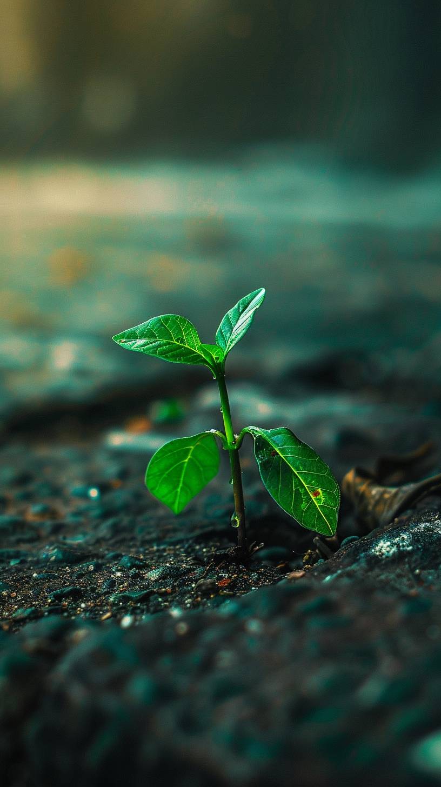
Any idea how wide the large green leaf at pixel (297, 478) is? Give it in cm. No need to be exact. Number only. 2
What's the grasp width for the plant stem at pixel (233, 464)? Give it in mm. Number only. 3
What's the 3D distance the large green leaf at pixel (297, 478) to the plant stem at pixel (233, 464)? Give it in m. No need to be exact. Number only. 0.02
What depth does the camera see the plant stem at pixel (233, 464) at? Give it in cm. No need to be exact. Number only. 27
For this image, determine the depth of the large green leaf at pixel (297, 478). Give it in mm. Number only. 255
